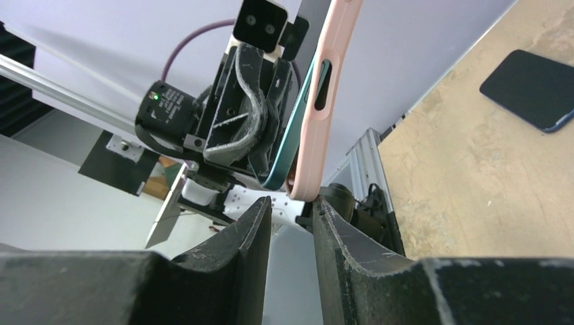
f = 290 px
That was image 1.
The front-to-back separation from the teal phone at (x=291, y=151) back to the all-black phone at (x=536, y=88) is 227 mm.
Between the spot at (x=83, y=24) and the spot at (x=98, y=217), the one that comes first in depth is the spot at (x=83, y=24).
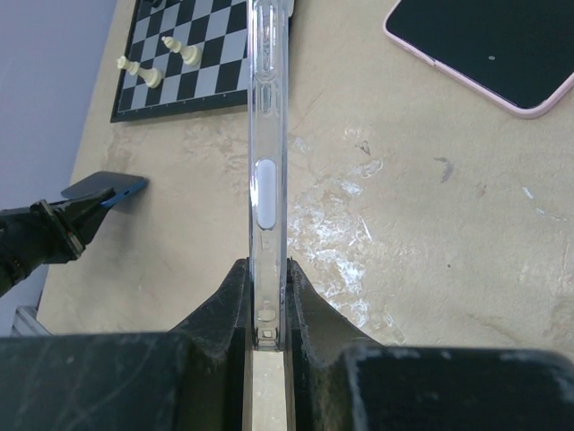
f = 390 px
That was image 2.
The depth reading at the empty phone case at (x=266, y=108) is 111 mm.
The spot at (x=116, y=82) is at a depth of 629 mm.
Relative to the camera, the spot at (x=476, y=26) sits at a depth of 286 mm.
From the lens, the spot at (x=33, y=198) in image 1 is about 2444 mm away.
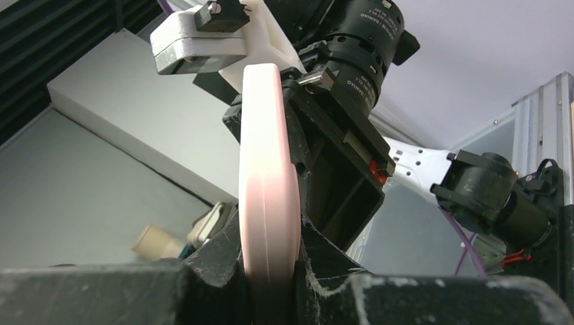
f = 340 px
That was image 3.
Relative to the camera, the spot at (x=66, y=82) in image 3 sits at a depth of 2793 mm.
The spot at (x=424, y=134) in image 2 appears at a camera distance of 304 mm.
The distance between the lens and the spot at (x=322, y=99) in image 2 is 370 mm.
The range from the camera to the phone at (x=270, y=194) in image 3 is 77 mm.
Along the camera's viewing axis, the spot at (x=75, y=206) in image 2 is 446 mm out.
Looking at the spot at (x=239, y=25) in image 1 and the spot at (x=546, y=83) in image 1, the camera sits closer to the spot at (x=239, y=25) in image 1.
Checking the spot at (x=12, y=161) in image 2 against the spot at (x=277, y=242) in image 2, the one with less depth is the spot at (x=277, y=242) in image 2.
